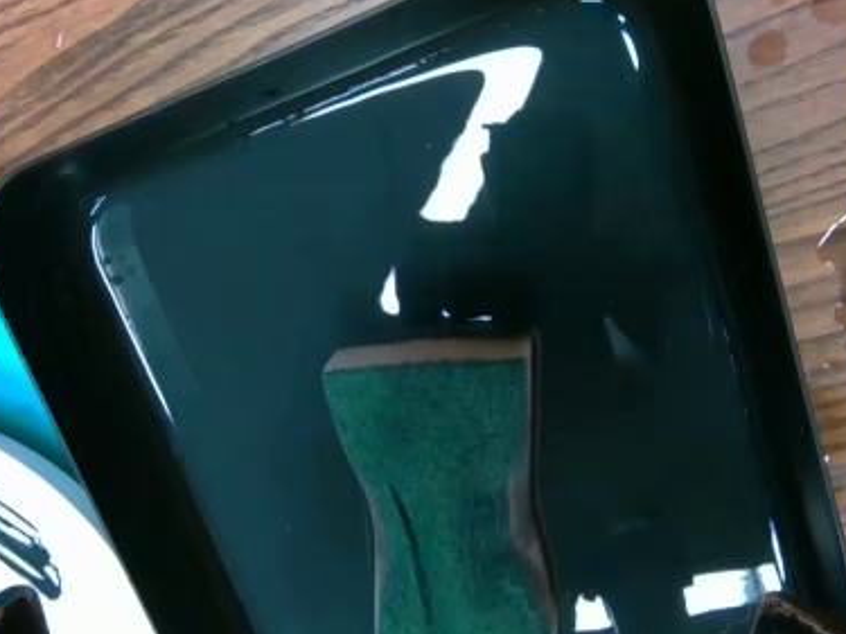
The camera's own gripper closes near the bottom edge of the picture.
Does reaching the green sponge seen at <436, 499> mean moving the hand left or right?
right
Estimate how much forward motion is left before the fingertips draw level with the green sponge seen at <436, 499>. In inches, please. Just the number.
3.6
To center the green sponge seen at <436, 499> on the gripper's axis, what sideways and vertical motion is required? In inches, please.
right: 0.4, down: 1.8
